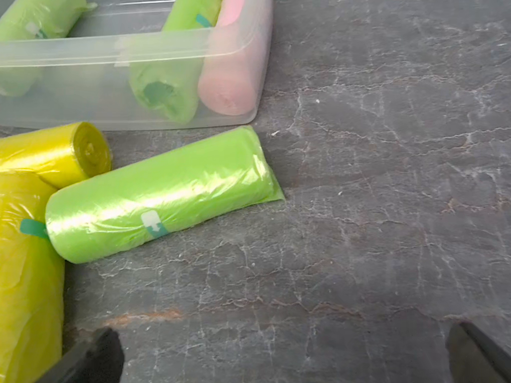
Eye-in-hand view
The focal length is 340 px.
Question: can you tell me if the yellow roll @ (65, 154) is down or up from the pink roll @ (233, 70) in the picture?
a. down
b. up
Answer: a

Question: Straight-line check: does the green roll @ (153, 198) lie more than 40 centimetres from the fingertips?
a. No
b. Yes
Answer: a

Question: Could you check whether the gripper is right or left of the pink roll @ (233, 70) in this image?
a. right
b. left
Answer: a

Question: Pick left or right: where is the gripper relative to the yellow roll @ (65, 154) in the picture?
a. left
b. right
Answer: b

